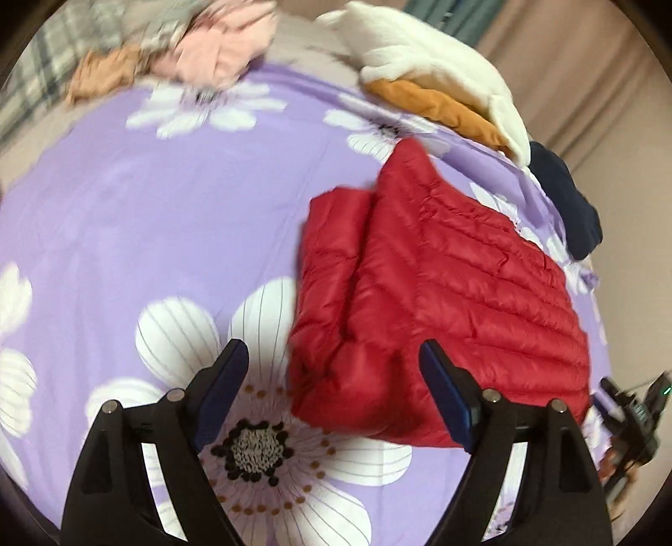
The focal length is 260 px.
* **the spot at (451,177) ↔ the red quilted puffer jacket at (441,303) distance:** 33.8 centimeters
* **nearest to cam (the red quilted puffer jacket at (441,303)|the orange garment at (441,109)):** The red quilted puffer jacket
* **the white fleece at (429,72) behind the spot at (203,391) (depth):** 26.7 centimeters
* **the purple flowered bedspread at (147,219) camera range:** 18.9 centimeters
